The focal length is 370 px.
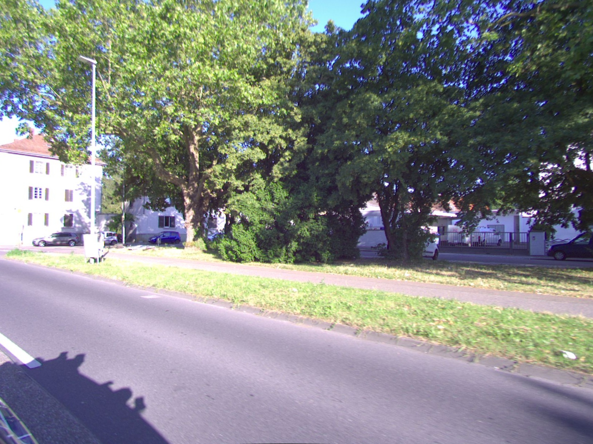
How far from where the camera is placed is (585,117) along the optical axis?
10206mm

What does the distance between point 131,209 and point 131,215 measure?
677 mm

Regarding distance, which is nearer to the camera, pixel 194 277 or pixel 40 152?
pixel 194 277

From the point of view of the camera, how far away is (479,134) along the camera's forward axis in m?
12.2

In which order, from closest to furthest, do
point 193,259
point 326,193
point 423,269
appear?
point 423,269
point 326,193
point 193,259

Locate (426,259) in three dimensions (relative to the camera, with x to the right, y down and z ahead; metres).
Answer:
(5.98, 1.69, 17.26)

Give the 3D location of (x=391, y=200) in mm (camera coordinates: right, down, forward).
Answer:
(4410, -958, 17192)

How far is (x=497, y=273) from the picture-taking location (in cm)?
1334

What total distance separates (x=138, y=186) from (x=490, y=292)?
28.2 meters

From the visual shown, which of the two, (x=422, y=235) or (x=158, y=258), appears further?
(x=158, y=258)

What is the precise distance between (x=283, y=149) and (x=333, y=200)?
492 centimetres

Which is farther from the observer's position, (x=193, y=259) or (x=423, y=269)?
(x=193, y=259)

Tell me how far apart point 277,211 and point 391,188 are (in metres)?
5.40

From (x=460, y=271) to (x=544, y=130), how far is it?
18.4 feet

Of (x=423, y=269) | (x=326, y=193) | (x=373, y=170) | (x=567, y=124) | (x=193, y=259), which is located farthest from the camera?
(x=193, y=259)

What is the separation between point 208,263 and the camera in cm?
1781

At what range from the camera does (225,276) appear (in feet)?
38.9

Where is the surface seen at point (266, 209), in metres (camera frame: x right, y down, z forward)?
(-1.36, -0.57, 16.82)

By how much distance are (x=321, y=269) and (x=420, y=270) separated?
3.85 metres

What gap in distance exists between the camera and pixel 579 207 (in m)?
13.0

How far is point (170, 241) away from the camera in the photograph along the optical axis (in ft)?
149

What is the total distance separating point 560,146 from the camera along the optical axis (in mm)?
10157

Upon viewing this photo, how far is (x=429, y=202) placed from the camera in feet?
55.5
